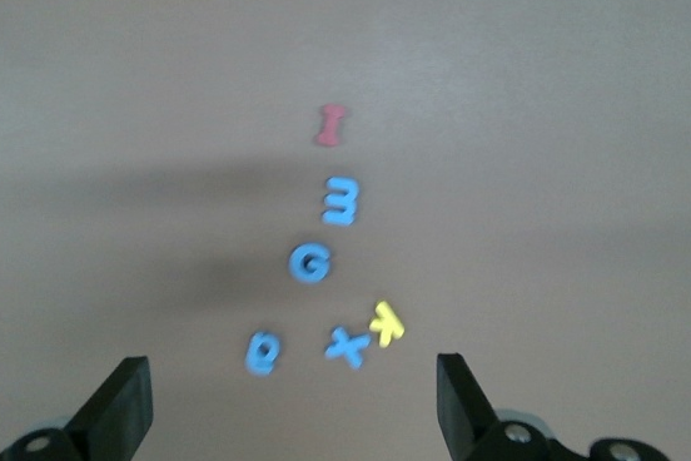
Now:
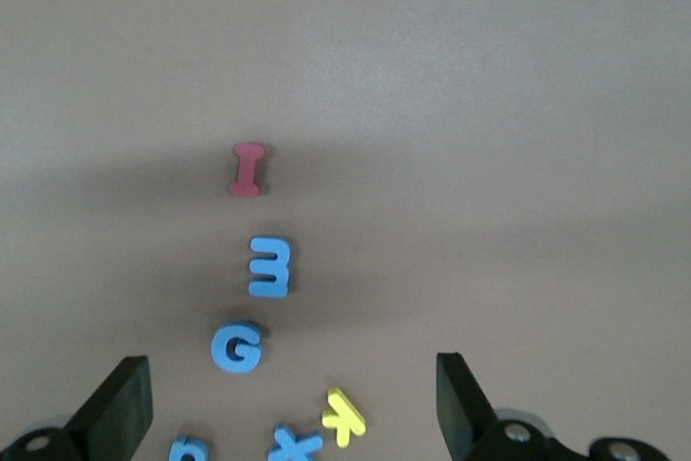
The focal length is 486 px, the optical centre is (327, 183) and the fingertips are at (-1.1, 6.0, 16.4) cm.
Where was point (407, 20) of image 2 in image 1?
[458, 21]
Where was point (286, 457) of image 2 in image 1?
[339, 352]
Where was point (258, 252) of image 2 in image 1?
[332, 189]
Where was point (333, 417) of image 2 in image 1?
[378, 323]
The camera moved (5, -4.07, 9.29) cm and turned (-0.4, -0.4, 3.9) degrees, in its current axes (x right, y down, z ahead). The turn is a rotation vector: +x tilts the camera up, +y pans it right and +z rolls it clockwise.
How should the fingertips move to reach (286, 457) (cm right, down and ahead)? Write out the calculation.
In image 1: (339, 352)
Lens distortion: small
Corrected for the turn = (339, 352) rotated by (0.4, 0.4, -3.9) degrees = (354, 347)
Parallax in y = 347 − 457 = -110 px
Pixels from centre = 347 − 183 = 164 px
Depth = (focal length × move down − pixels from centre × move ahead) / parallax = (486 × (-4.07) − 164 × 9.29) / (-110) = (-1978.02 − 1523.56) / (-110) = -3501.58 / (-110) = 31.8 cm
Right of the camera ≈ -2.7 cm
Down from the camera ≈ 18.1 cm
From the fingertips = (right, down, depth) − fingertips = (-2.7, 18.1, 31.8) − (-1.1, 6.0, 16.4) = (-1.6, 12.1, 15.4) cm
Between the fingers? no
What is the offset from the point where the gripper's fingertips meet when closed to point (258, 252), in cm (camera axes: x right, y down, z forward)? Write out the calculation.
In image 1: (332, 189)
Lens distortion: small
Corrected for the turn = (332, 189) rotated by (0.4, 0.4, -3.9) degrees = (336, 185)
Parallax in x = 336 − 258 = 78 px
Pixels from centre = 336 − 327 = 9 px
Depth = (focal length × move right − pixels from centre × move ahead) / parallax = (486 × 5 − 9 × 9.29) / 78 = (2430 − 83.61) / 78 = 2346.39 / 78 = 30.1 cm
Right of the camera = (x − centre x) × depth / focal length = (258 − 327) × 30.1 / 486 = -4.3 cm
Down from the camera = (y − centre y) × depth / focal length = (252 − 183) × 30.1 / 486 = 4.3 cm
From the fingertips = (right, down, depth) − fingertips = (-4.3, 4.3, 30.1) − (-1.1, 6.0, 16.4) = (-3.2, -1.7, 13.7) cm
Between the fingers? no
